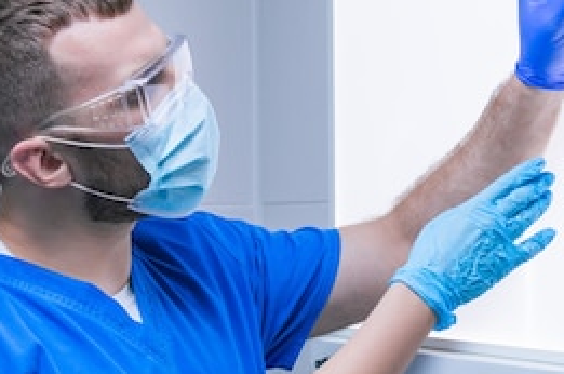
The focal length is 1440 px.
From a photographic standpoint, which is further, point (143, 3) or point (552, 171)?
point (143, 3)

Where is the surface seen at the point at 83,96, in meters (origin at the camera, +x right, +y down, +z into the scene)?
(-0.21, -0.09, 1.49)

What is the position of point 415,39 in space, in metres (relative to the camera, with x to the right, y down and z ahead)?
(0.18, -0.20, 1.93)

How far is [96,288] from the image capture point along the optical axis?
151 cm

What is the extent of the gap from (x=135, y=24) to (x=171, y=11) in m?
0.85

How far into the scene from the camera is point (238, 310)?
164cm

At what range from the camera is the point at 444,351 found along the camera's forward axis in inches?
74.4

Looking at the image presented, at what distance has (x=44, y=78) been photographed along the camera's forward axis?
149 cm

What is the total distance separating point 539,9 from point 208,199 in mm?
879

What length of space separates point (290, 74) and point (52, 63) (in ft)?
2.86

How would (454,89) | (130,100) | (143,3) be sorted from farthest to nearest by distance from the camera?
(143,3), (454,89), (130,100)

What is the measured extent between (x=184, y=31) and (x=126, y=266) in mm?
877

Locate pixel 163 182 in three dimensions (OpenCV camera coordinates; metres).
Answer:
(-0.12, 0.00, 1.50)

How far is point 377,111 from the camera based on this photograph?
2.02 m

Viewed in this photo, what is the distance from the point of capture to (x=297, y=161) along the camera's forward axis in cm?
231

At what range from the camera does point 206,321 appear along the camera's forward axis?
1588 millimetres

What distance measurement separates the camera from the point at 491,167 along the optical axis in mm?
1672

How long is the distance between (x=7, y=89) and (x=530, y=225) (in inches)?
22.8

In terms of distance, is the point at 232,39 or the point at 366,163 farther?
the point at 232,39

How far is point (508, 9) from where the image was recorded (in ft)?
5.81

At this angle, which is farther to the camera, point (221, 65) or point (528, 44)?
point (221, 65)

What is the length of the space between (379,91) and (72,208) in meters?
0.62

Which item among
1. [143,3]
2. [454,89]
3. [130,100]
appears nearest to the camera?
[130,100]
